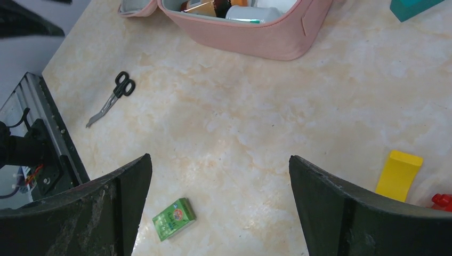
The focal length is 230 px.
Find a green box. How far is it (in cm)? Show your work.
Position in the image: (175, 218)
Opposite edges: (156, 230), (191, 207)
Apparent size = sqrt((191 - 156)^2 + (230 - 207)^2) = 42 px
Actual size: about 6.1 cm
Depth = focal length * actual size / apparent size = 230 * 6.1 / 42 = 33.4 cm
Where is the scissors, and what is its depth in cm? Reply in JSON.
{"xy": [124, 88], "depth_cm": 45.6}
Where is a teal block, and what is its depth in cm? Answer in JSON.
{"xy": [407, 13], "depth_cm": 25.1}
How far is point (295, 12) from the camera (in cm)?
24.1
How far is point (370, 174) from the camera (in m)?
0.244
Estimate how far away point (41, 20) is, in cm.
25.1
